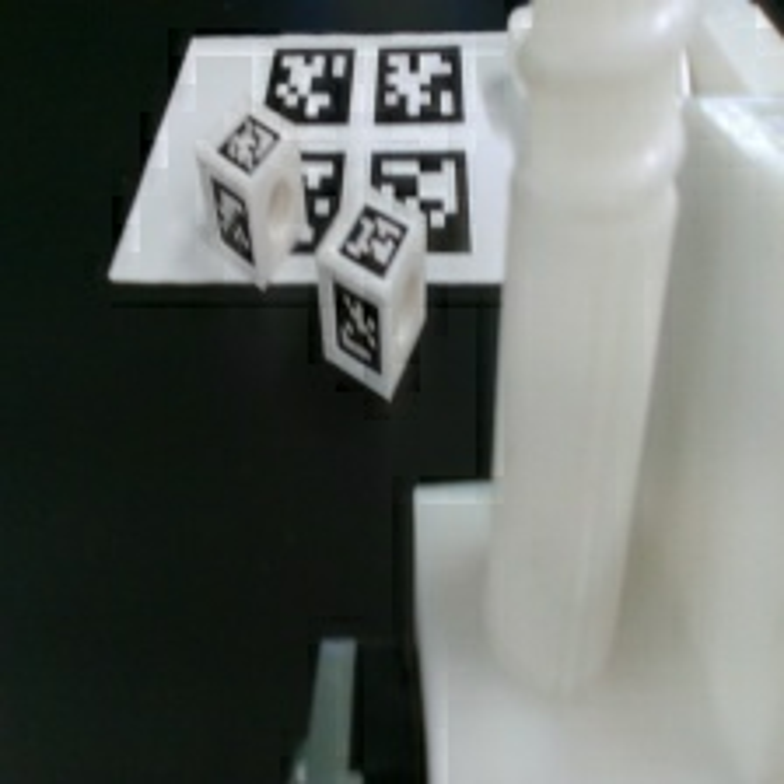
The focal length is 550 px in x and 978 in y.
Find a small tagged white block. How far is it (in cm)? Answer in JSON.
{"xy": [372, 260], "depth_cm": 20.0}
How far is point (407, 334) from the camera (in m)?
0.22
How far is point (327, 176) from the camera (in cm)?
27.4
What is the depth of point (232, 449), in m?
0.20
